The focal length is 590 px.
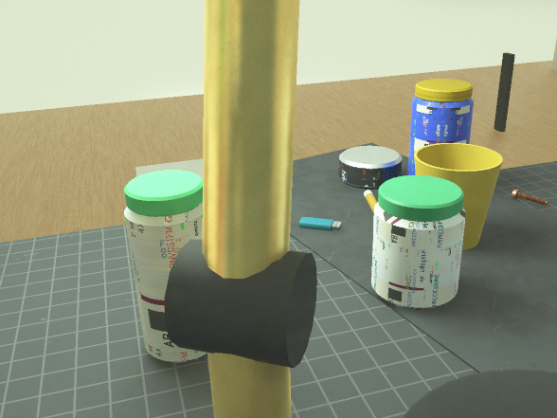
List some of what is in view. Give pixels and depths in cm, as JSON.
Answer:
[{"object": "can", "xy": [368, 166], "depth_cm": 76.7}, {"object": "jar", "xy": [418, 241], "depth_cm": 49.1}, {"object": "plug", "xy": [319, 224], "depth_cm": 67.2}]

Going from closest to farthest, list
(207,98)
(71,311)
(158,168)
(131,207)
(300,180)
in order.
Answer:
(207,98) < (131,207) < (71,311) < (300,180) < (158,168)

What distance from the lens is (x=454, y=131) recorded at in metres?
0.705

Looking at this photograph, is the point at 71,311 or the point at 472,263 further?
the point at 472,263

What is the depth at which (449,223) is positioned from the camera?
490mm

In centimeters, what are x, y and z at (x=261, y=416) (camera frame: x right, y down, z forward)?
(-0.8, 10.6, 30.1)

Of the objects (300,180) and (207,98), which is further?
(300,180)

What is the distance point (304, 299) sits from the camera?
0.288 m

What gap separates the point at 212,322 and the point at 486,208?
417 millimetres

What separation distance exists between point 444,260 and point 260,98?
301 mm

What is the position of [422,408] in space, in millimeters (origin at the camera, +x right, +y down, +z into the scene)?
(95, 130, 385)

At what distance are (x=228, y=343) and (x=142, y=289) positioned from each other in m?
0.188

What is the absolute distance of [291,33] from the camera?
0.258 meters

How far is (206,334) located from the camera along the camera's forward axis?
0.904 ft

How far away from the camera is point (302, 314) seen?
0.287 metres

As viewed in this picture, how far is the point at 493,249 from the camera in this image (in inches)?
24.41

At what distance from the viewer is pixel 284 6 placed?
0.827 feet

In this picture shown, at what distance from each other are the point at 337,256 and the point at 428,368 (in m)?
0.187
